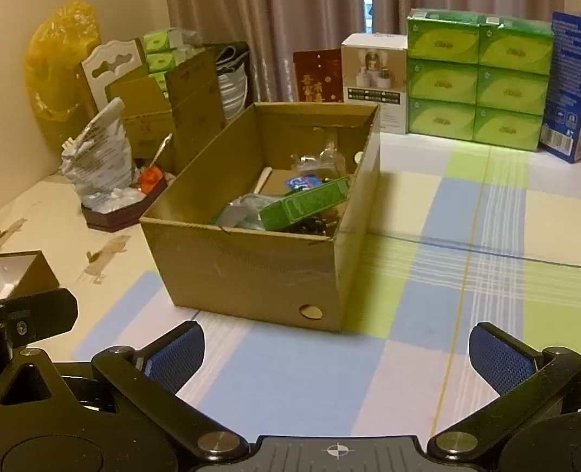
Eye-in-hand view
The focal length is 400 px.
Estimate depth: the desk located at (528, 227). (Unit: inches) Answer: 19.6 in.
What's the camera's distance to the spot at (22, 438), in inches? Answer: 2.0 in.
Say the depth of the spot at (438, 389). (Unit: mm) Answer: 340 mm.
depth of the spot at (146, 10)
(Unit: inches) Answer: 70.1 in.
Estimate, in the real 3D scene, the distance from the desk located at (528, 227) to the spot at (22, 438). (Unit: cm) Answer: 58.9 cm.
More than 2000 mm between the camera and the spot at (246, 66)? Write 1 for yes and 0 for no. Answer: 0
